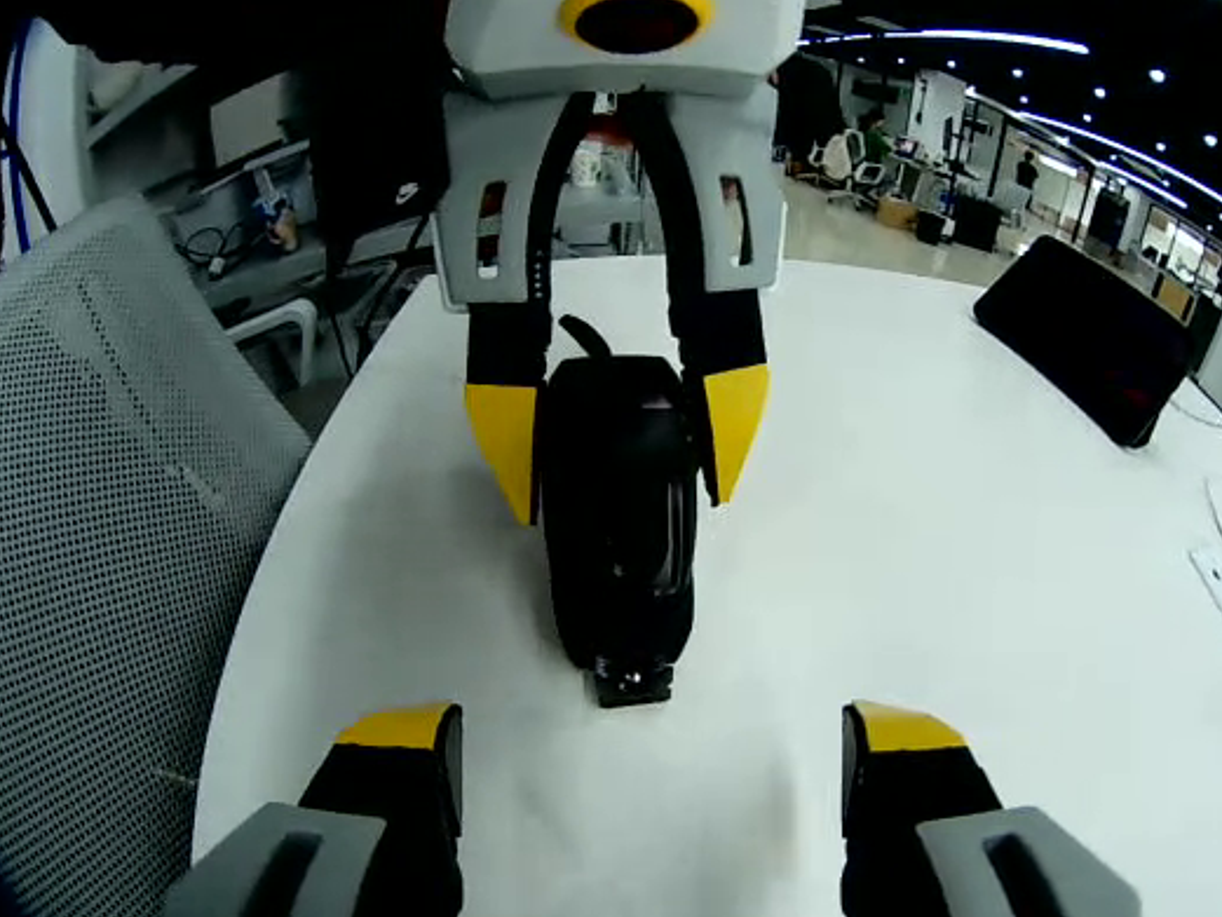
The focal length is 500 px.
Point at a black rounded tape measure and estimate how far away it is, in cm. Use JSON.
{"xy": [618, 491], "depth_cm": 12.7}
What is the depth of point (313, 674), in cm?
15.1
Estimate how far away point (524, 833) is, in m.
0.12
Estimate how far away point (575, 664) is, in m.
0.16
